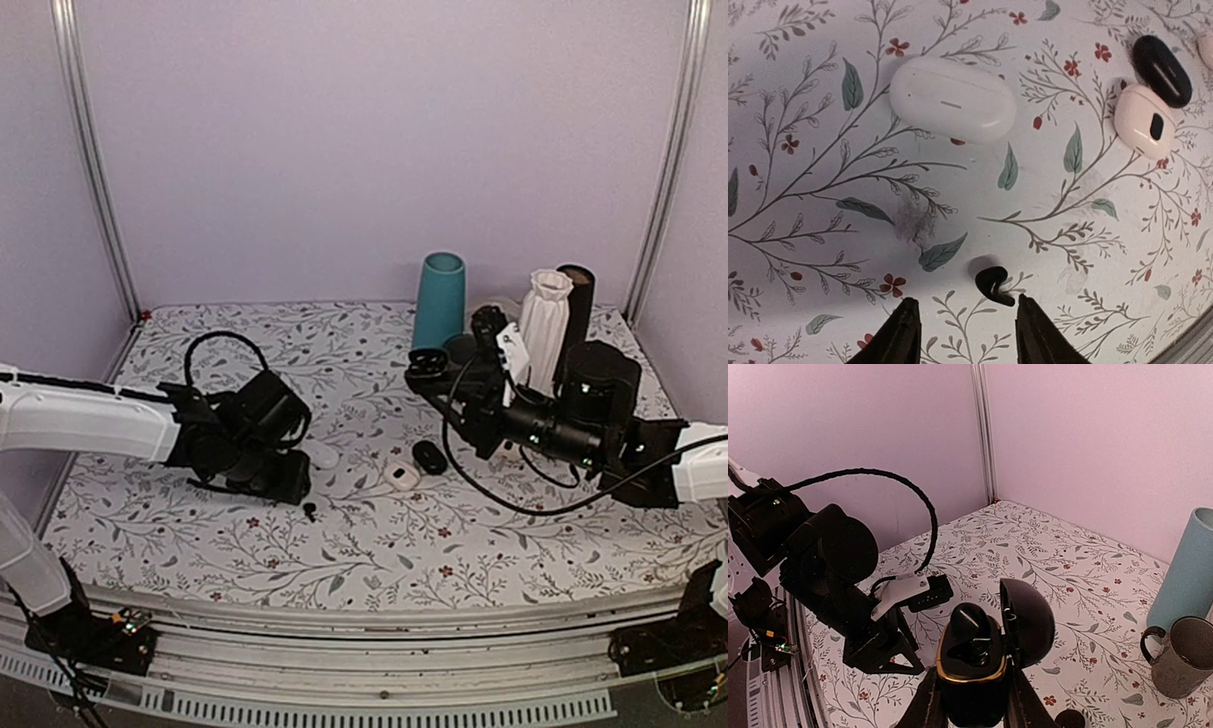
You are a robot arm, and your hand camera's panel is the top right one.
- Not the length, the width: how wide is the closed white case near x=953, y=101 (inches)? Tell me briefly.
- For the closed white case near x=953, y=101, the width is 1.5 inches.
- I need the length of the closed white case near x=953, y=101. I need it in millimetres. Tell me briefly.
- Judging from the image, the closed white case near x=953, y=101 is about 65 millimetres long.
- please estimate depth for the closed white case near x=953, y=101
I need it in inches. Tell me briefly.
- In this image, the depth of the closed white case near x=953, y=101 is roughly 4.7 inches.
